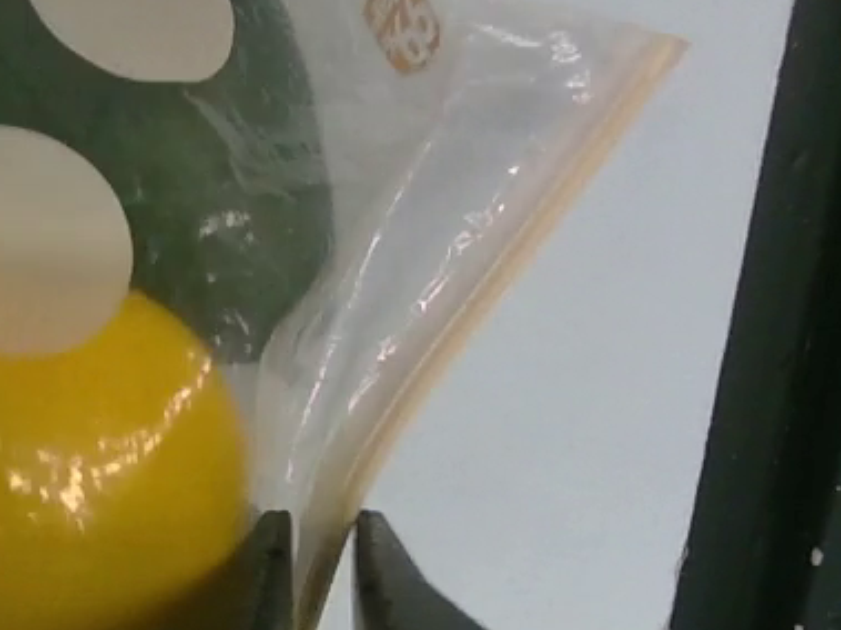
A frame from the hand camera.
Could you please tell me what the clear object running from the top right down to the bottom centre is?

A plastic zip bag

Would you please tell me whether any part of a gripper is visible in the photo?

Yes, its dark tips are.

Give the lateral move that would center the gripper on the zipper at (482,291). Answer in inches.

1.5in right.

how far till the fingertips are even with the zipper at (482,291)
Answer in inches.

About 2.9in.

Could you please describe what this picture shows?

A clear plastic zip bag with a tan seal strip lies on a white surface, with the dark tips of a gripper at its edge and a shiny yellow rounded object and a dark green shape with pale rounded spots on the left.

